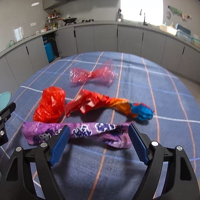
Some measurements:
Operator: is the camera less than 5 in away from the pink wrapper located at [91, 75]
1. No 2. Yes
Robot: 1
Operator: Work out how far the spot at pixel [142, 173] is from the camera's viewpoint.
1. 5.8 in 2. 3.9 in
Robot: 2
Operator: If I drew a straight line from the pink wrapper located at [91, 75] to the spot at pixel [133, 87], how long would it be?
1. 9.7 in 2. 4.5 in 3. 20.9 in
Robot: 2
